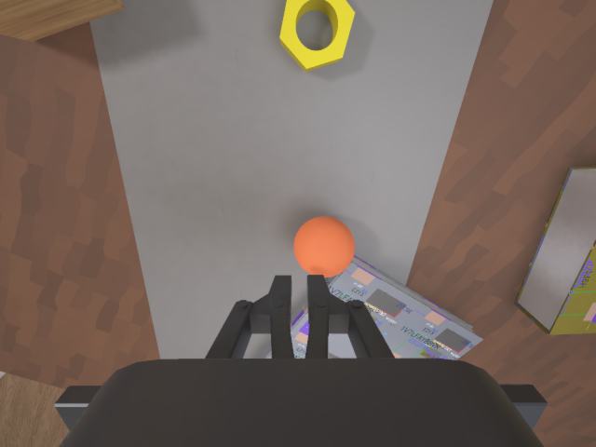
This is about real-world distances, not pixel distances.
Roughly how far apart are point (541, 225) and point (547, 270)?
0.034 metres

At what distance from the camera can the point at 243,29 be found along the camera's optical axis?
0.456 feet

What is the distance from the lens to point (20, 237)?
18.9 centimetres

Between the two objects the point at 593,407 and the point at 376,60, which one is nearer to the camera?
the point at 376,60

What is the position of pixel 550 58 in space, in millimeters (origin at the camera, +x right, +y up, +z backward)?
(143, 93, -148)

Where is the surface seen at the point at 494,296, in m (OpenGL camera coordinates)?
(0.165, -0.062, -0.221)

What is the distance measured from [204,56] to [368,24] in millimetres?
90

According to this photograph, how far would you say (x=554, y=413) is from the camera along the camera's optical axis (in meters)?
0.294

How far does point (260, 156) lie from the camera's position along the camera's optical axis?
0.167 m

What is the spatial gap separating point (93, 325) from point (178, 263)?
0.347ft

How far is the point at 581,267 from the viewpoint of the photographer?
6.69 inches

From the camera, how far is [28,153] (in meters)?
0.164

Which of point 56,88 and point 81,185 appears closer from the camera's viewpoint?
point 56,88

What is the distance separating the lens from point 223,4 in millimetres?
134

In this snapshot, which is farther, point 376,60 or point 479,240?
point 479,240

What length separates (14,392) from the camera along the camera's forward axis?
4.443 ft

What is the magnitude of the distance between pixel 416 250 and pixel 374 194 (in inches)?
2.33
